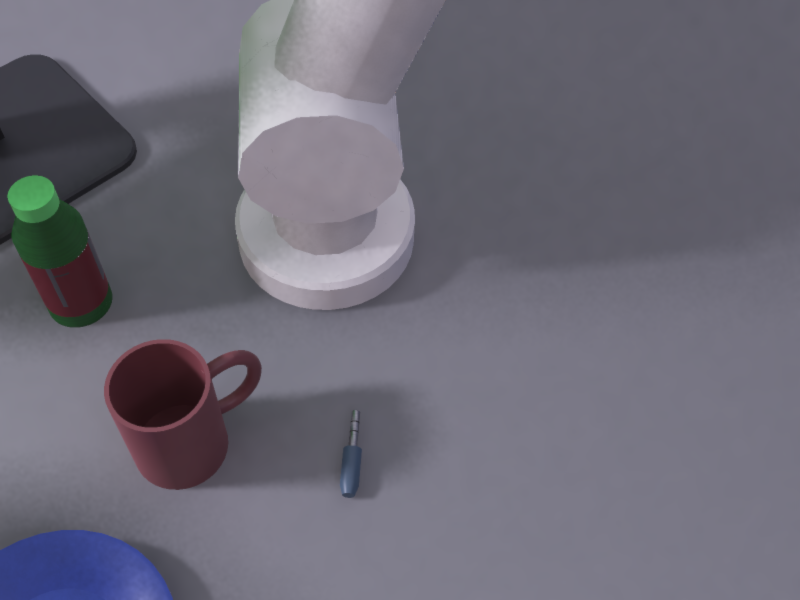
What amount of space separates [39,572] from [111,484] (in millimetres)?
74

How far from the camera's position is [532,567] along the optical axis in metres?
0.65

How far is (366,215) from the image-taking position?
2.399ft

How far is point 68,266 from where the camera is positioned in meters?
0.69

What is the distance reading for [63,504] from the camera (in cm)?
66.8

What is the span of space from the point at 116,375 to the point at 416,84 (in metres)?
0.41

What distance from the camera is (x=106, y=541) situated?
63.5 cm

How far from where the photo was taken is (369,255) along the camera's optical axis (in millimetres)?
745

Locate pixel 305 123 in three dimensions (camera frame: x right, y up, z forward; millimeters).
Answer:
(-58, 108, 599)

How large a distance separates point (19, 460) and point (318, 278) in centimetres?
24.6

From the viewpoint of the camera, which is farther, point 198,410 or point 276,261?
point 276,261

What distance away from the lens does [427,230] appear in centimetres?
80.3

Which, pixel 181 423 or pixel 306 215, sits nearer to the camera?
pixel 181 423

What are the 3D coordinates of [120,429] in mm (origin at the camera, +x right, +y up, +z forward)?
(-176, -81, 617)

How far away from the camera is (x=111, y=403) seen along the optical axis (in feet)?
2.01

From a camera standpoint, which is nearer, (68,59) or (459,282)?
(459,282)

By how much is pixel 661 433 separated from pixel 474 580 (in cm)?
17.6

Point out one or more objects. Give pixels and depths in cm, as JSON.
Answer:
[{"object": "plug", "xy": [351, 460], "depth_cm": 67.6}, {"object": "mug", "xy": [168, 396], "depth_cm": 69.2}]
